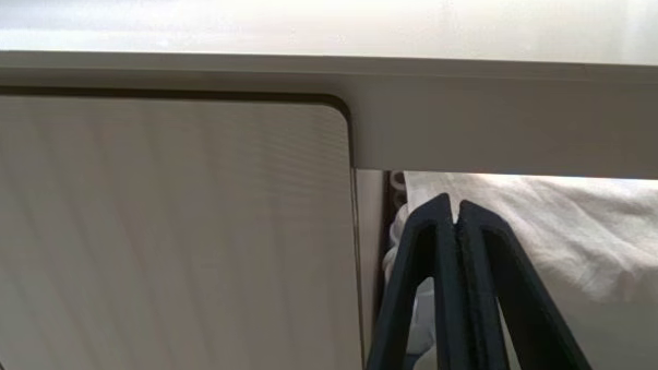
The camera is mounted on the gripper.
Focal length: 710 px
Prompt: What distance is the point at [432, 129] from the camera at, in centimetres?
Response: 55.5

Prompt: distance from the point at [432, 129] to the point at [410, 93], in centimetres?
Response: 3.6

Prompt: Work out how far the point at [187, 9] is from the point at [629, 302]. Use centimetres.
Response: 56.9

Prompt: How far into the scene is the point at [187, 9], counting from the camera, in centimetres?
Response: 60.1

Prompt: Say how far the point at [151, 126] is from the point at [464, 155]. Use centimetres.
Response: 24.6

